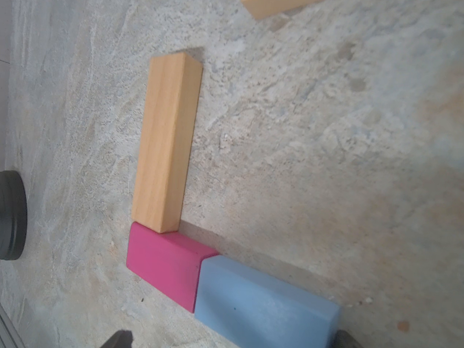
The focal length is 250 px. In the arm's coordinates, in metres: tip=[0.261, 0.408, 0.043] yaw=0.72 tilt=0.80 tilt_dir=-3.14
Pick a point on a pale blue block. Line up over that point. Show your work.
Pale blue block: at (265, 317)
Where the gripper would land: (246, 329)
Error right in the image: about 0.009 m
Error up in the image: about 0.007 m
Image right, in the arm's axes = (cos(yaw), sin(yaw)) = (cos(0.72), sin(0.72)) = (0.752, 0.659)
Image up, in the arm's axes = (-sin(yaw), cos(yaw)) = (-0.659, 0.752)
Move = error right * image right + error up * image up = 0.009 * (0.752, 0.659) + 0.007 * (-0.659, 0.752) = (0.002, 0.011) m
New position = tip + move = (0.261, 0.408) + (0.002, 0.011) = (0.263, 0.419) m
Distance to move = sqrt(0.002^2 + 0.011^2) = 0.011 m
Already lined up (within 0.02 m)? 0.011 < 0.02, so yes
